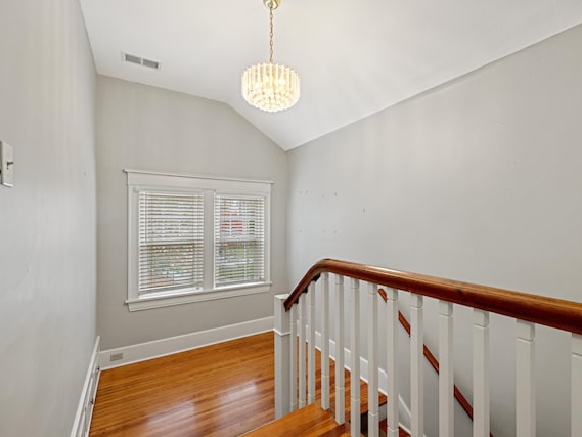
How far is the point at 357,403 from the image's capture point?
1356 millimetres

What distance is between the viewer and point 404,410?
2.37 meters

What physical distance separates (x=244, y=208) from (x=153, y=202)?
44.8 inches

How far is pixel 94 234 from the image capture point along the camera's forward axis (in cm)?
286

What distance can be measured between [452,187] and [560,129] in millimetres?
680

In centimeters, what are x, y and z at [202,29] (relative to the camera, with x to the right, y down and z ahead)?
(-75, -161, 244)

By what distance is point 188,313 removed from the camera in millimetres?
3598

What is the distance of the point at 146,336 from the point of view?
3.37 metres

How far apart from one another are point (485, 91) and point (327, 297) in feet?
5.79

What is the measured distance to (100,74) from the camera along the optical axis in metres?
3.15

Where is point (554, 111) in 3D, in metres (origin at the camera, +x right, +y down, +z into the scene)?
(1.52, -0.62, 1.57)

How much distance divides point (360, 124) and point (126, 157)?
2617 millimetres

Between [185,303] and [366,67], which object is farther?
[185,303]

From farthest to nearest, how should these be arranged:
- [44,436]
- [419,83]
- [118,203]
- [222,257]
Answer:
[222,257], [118,203], [419,83], [44,436]

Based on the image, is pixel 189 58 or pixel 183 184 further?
pixel 183 184

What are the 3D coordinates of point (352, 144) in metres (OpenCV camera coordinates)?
(0.66, -0.79, 3.02)

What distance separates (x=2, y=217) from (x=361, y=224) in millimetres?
2588

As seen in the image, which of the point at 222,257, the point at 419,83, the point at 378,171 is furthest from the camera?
the point at 222,257

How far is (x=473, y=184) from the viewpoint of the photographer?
1.96 metres

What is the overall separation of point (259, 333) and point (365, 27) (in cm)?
374

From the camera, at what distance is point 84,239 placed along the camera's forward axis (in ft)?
7.36

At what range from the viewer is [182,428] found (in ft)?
7.60

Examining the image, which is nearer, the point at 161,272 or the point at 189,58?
the point at 189,58
